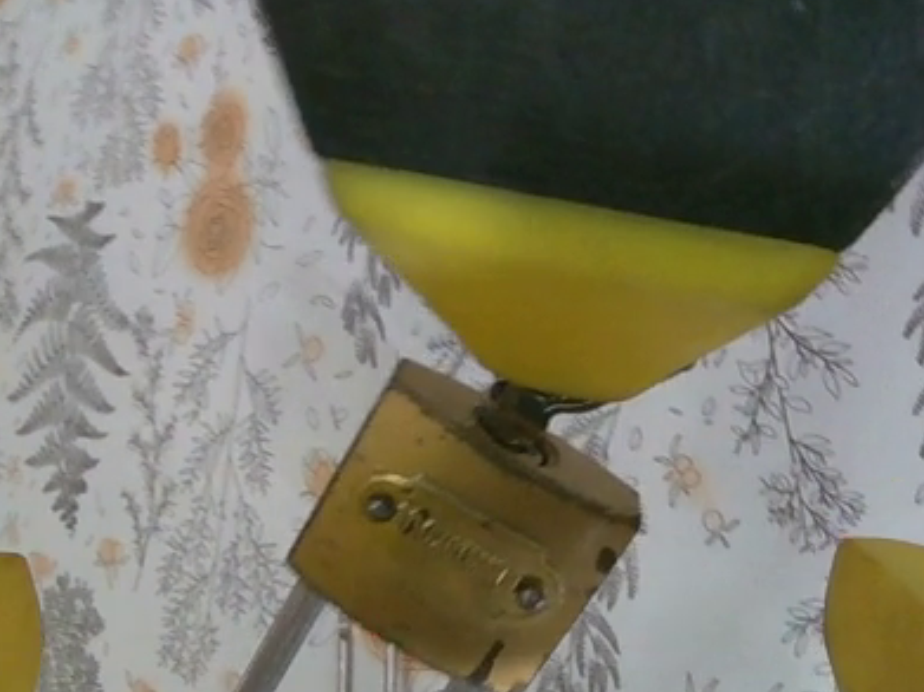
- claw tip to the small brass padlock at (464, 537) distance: 0.7 centimetres
